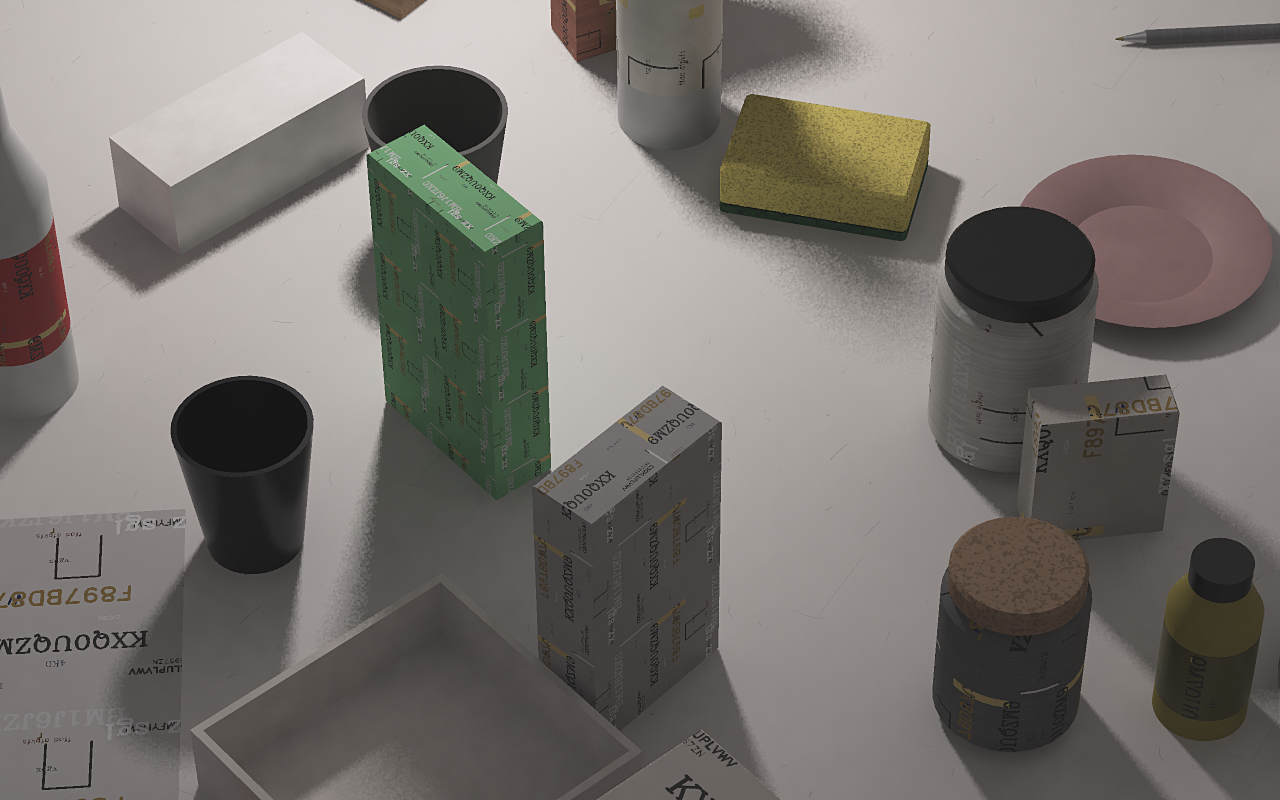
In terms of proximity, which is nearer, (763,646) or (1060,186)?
(763,646)

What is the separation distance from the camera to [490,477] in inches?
71.59

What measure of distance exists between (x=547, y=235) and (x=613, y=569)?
38.5 centimetres

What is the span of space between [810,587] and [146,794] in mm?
350

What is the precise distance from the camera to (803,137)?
6.500 ft

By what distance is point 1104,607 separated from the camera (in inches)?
69.76

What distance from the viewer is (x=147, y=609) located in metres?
1.77

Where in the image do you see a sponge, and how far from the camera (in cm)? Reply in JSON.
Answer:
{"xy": [825, 167], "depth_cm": 196.3}

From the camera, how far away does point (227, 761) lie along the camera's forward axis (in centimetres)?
165.0

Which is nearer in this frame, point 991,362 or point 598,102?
point 991,362

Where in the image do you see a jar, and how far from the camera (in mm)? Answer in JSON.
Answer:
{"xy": [1012, 634], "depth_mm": 1642}

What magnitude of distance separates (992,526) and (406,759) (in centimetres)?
30.4

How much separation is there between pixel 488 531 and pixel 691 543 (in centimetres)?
16.9

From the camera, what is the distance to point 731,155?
1.97 metres

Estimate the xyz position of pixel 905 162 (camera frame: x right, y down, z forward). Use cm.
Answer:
(14.8, -13.3, 196.6)

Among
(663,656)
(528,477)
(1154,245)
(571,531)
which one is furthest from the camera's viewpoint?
(1154,245)

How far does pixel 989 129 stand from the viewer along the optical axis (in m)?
2.04

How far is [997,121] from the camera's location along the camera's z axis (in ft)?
6.70

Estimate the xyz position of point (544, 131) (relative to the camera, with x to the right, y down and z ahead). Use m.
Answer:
(-0.055, -0.155, 2.037)
